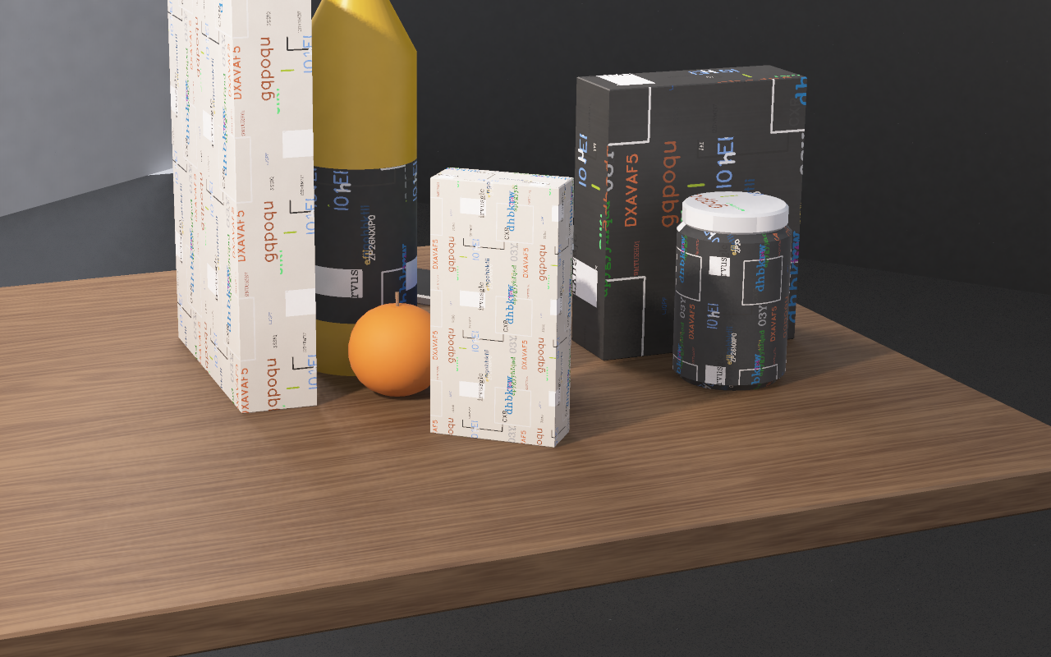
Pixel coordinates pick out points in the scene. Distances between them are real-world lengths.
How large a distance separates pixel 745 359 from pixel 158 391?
421 millimetres

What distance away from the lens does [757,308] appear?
1581 millimetres

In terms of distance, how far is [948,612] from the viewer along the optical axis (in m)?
3.355

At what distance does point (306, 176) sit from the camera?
1507 millimetres

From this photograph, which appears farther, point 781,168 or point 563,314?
point 781,168

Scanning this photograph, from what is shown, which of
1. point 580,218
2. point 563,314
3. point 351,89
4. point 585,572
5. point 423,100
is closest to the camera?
point 585,572

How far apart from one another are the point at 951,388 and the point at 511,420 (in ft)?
1.141

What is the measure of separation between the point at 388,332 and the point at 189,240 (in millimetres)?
195

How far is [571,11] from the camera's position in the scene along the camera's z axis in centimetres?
556.5

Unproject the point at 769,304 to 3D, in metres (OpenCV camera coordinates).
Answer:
(0.175, -0.017, 1.585)

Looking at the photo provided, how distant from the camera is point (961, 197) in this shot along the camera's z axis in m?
5.165

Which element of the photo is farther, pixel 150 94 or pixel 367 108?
pixel 150 94

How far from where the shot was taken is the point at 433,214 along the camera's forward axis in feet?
4.786

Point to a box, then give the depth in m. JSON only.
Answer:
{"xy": [501, 305], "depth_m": 1.461}

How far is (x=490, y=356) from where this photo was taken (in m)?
1.473

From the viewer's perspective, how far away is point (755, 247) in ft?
5.141

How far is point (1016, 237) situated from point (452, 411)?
3.828m

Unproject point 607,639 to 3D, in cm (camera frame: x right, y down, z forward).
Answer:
(12.0, 45.6, 324.4)
